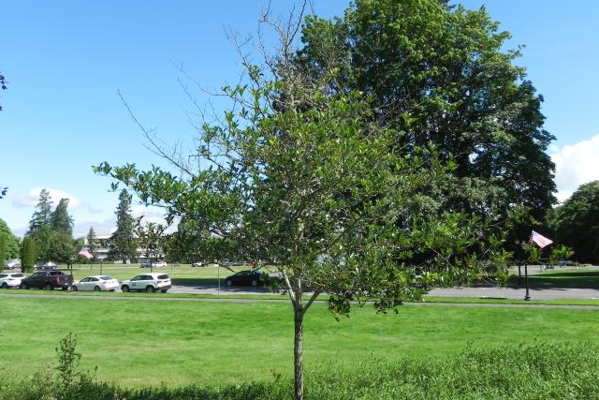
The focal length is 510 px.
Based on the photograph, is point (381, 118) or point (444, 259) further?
point (381, 118)

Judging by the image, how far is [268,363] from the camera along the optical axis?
1065cm

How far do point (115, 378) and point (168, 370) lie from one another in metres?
1.17

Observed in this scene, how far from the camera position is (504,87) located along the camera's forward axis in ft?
109

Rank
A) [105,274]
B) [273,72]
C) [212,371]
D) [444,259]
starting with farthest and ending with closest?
[105,274] > [212,371] > [273,72] > [444,259]

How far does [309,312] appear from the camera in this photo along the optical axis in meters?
18.3

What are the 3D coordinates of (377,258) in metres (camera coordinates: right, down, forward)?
(0.74, 0.55, 4.86)

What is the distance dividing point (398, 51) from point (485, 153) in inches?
378

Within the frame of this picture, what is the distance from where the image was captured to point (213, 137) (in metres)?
5.79

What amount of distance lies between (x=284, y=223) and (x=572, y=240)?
6109cm

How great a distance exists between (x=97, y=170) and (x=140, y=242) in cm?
93

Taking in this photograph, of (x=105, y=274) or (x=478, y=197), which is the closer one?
(x=478, y=197)

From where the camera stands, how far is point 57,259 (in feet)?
242

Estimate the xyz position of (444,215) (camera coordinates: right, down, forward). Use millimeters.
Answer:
(1563, 172, 5516)

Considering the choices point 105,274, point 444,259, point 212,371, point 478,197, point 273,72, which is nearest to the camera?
point 444,259

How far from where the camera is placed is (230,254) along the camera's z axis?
5.64 meters

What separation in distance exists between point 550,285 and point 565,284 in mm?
2333

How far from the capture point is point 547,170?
35.0m

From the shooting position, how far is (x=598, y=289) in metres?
33.4

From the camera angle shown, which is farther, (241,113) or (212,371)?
(212,371)

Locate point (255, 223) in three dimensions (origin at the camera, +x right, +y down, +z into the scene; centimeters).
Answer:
(-45, 24, 523)

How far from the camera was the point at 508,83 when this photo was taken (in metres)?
33.1

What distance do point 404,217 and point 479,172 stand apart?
28214 millimetres
